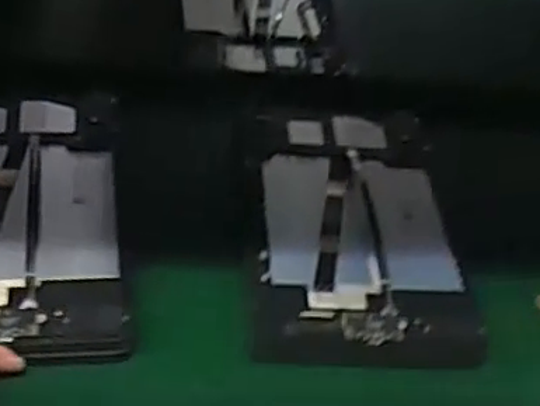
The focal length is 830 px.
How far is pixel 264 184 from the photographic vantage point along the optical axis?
62.1cm

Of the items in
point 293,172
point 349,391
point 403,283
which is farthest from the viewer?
point 293,172

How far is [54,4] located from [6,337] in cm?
66.0

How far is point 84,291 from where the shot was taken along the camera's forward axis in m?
0.53

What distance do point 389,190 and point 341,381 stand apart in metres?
0.17

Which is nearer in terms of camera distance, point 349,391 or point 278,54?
point 349,391

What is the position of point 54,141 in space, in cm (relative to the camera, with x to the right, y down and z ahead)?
(-16.4, -4.7, 62.8)

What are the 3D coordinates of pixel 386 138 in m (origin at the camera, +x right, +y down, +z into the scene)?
(0.094, -0.052, 0.678)

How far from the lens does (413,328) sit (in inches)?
21.14

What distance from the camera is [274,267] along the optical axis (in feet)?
1.85

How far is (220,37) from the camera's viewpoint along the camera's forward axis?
0.78 metres

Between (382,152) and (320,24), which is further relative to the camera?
(320,24)

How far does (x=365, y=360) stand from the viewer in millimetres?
518

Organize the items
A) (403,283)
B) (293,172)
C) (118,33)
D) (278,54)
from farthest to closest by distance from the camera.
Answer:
1. (118,33)
2. (278,54)
3. (293,172)
4. (403,283)

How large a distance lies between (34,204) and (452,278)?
0.30 meters

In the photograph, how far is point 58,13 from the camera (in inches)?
41.67

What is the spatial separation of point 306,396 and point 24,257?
0.667 feet

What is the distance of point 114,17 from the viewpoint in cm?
110.0

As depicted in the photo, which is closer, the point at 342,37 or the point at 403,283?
the point at 403,283

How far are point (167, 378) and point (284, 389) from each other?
0.233ft

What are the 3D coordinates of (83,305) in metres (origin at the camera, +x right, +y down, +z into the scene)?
(-0.118, 0.065, 0.522)

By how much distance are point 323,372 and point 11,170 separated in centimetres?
27.0

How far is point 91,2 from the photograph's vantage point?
1079 millimetres
